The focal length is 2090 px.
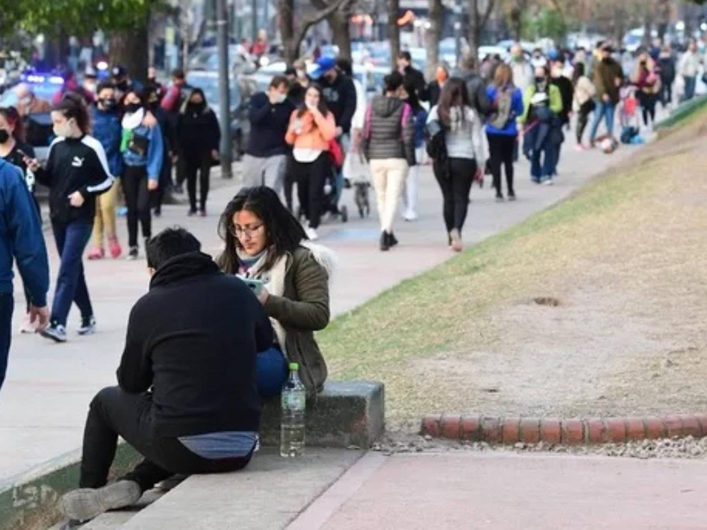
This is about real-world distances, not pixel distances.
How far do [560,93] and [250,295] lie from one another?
22.1 metres

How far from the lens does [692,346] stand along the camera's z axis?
11.3m

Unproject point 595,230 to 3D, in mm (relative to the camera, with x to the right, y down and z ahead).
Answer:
(2022, -288, 17517)

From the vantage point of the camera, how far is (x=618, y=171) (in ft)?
90.6

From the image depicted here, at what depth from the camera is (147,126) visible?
1955cm

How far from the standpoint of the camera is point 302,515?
757cm

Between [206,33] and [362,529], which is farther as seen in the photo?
[206,33]

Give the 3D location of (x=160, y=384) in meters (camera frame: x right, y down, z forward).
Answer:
(-0.74, 0.46, 8.05)

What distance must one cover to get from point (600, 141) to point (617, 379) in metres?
27.4

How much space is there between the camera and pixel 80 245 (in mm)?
14420

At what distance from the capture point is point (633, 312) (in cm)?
1269

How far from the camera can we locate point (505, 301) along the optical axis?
13392mm

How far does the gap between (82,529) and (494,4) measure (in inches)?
2033

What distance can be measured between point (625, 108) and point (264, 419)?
3125cm

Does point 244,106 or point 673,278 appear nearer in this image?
point 673,278

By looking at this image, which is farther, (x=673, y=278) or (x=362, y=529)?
(x=673, y=278)

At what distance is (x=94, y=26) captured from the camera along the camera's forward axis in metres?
26.7

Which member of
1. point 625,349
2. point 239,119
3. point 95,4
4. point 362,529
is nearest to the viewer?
point 362,529

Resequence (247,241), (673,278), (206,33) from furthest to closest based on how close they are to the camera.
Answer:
(206,33)
(673,278)
(247,241)

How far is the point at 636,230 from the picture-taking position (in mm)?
17111

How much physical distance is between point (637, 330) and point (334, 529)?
500 cm

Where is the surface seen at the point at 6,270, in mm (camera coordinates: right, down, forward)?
(-1565, 23, 9436)

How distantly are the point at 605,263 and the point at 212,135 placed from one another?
10.1m
